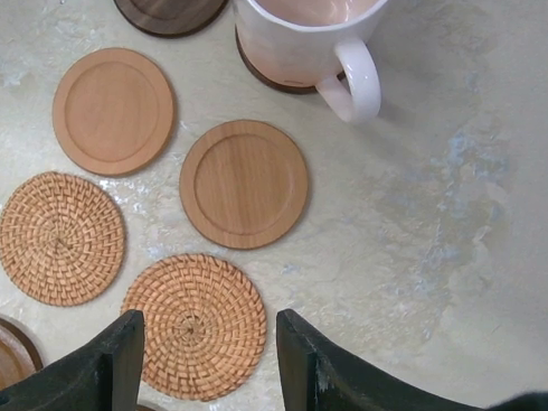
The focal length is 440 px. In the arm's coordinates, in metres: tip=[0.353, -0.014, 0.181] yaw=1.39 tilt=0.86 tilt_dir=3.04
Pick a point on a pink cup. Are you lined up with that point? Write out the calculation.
Pink cup: at (301, 30)
Going straight down, the gripper lands at: (236, 284)
Offset right in the image ≈ 0.037 m
Offset up in the image ≈ 0.129 m
Image right, in the arm's axes = (cos(yaw), sin(yaw)) = (cos(1.39), sin(1.39)) = (0.180, 0.984)
Image up, in the arm's axes = (-sin(yaw), cos(yaw)) = (-0.984, 0.180)
Move = offset right × image right + offset up × image up = 0.037 × (0.180, 0.984) + 0.129 × (-0.984, 0.180) = (-0.120, 0.060) m
Target = tip + move = (0.353, -0.014) + (-0.120, 0.060) = (0.233, 0.046) m
Length of the move = √((-0.120)² + 0.060²) = 0.134 m
Lined up (within 0.02 m)? 0.134 ≥ 0.02, so no
